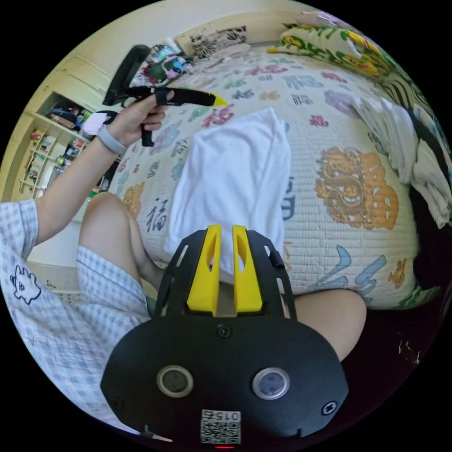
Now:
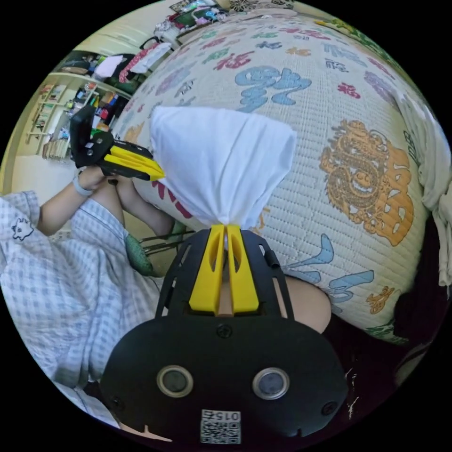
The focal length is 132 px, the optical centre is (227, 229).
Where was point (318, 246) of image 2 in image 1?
[337, 257]
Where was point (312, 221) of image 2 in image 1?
[326, 239]
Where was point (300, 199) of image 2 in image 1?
[311, 226]
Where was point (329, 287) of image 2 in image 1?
[356, 284]
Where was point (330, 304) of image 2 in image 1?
[362, 299]
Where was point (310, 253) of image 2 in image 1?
[332, 264]
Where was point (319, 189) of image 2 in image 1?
[323, 213]
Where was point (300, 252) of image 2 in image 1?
[325, 267]
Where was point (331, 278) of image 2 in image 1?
[355, 276]
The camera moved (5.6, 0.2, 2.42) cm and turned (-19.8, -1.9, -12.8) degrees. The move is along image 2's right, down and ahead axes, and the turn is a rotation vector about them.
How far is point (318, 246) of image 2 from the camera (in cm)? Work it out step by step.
In image 1: (337, 257)
Lens distortion: too large to triangulate
Depth by eye ≈ 15.1 cm
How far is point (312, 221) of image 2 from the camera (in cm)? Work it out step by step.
In image 1: (326, 239)
Lens distortion: too large to triangulate
Depth by eye ≈ 15.5 cm
